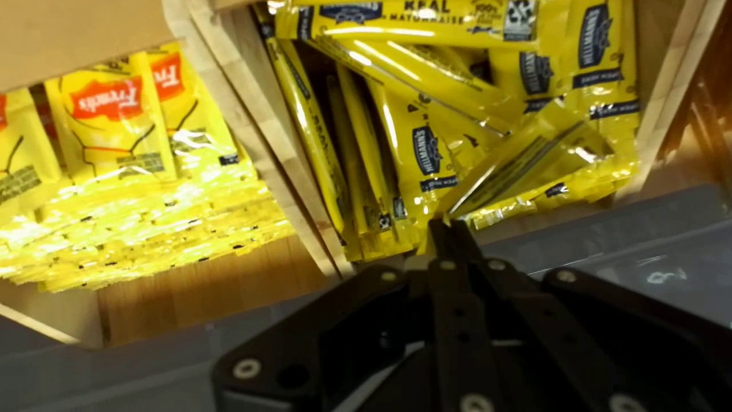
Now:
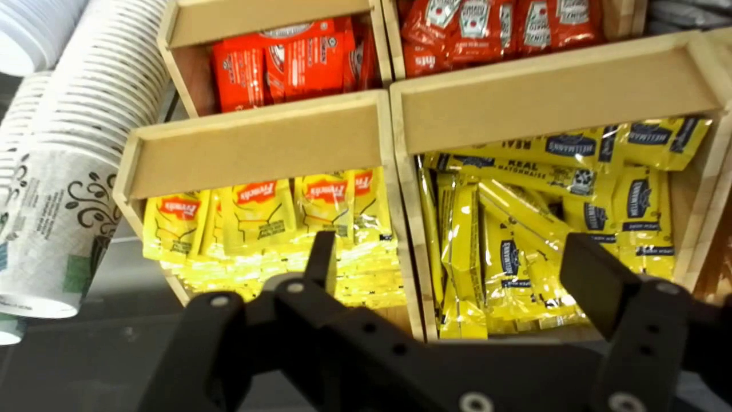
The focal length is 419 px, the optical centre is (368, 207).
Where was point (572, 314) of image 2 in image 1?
[513, 204]
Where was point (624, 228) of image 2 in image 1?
[575, 83]
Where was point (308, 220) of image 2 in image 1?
[90, 154]
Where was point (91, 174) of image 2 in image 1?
out of view
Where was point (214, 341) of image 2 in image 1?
on the gripper
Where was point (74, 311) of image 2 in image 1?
out of view
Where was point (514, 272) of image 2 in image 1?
[436, 169]
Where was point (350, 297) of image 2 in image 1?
[229, 237]
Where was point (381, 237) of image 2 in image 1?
[222, 160]
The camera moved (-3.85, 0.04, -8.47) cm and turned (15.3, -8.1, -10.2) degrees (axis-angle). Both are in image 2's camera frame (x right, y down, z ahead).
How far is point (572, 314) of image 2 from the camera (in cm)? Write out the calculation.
In image 1: (513, 204)
Lens distortion: small
With the camera's turn undone = (513, 204) rotated by (-15.3, 8.1, 10.2) degrees = (579, 356)
Shift in y = 356 - 314 = 42 px
Pixels from centre = 356 - 207 = 149 px
Depth = (focal length · move down - pixels from centre · move ahead) / shift = (419 · 0.04 - 149 · (-8.47)) / 42 = (16.76 - (-1262.03)) / 42 = 1278.79 / 42 = 30.4 cm
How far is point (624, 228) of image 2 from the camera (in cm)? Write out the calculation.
In image 1: (575, 83)
Lens distortion: small
With the camera's turn undone = (575, 83) rotated by (-15.3, 8.1, 10.2) degrees = (657, 238)
Shift in x = 657 - 624 = 33 px
Pixels from centre = 657 - 368 = 289 px
Depth = (focal length · move right - pixels from centre · move ahead) / shift = (419 · (-3.85) - 289 · (-8.47)) / 33 = (-1613.15 - (-2447.83)) / 33 = 834.68 / 33 = 25.3 cm
